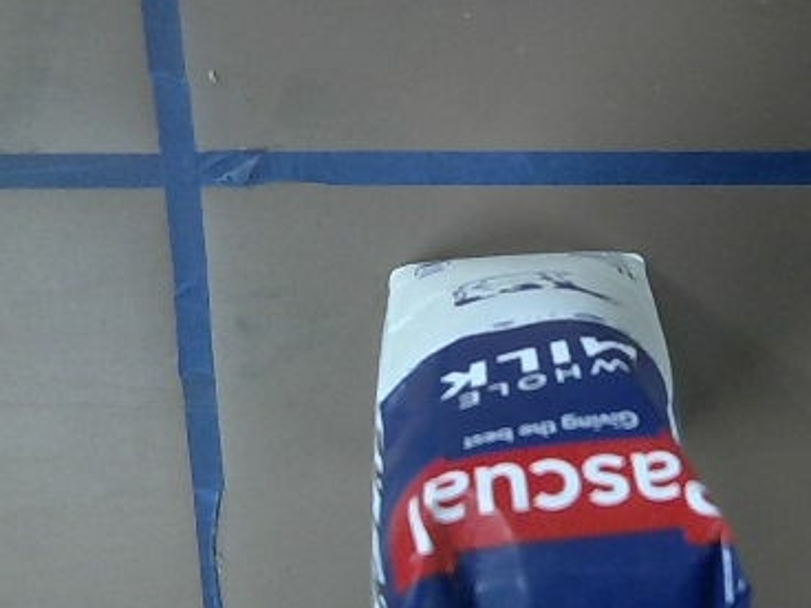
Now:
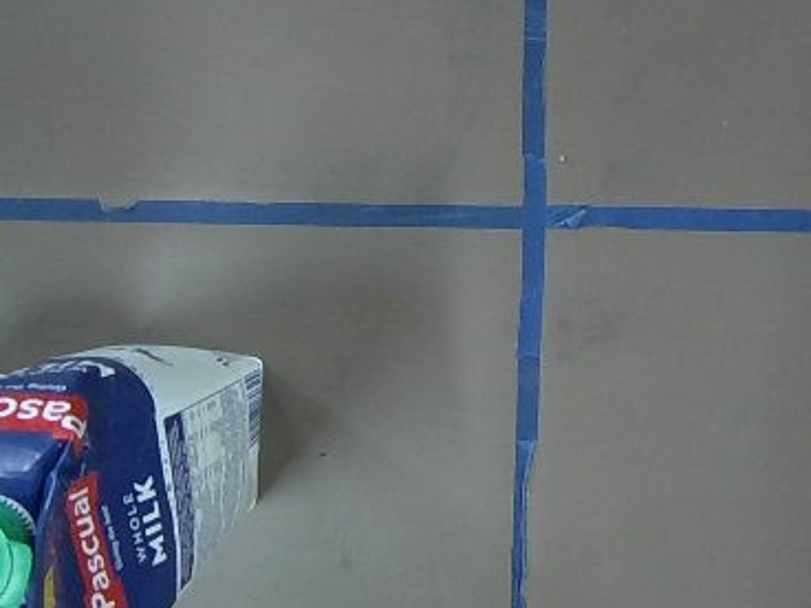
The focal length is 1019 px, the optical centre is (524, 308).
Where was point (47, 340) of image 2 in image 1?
out of view
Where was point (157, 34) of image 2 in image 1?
out of view
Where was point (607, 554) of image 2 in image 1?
out of view
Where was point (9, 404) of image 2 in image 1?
moved
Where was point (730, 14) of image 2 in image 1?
out of view
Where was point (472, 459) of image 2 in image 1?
[132, 514]
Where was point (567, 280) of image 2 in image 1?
[242, 264]
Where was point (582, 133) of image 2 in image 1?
[242, 35]
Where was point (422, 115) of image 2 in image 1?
out of view
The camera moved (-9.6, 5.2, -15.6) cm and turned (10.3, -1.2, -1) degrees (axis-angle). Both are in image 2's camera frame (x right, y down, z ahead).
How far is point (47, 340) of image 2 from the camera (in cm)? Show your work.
In image 1: out of view, so can't triangulate
Estimated depth ≈ 45.5 cm
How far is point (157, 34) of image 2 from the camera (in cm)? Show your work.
In image 1: out of view, so can't triangulate
Estimated depth ≈ 43.7 cm
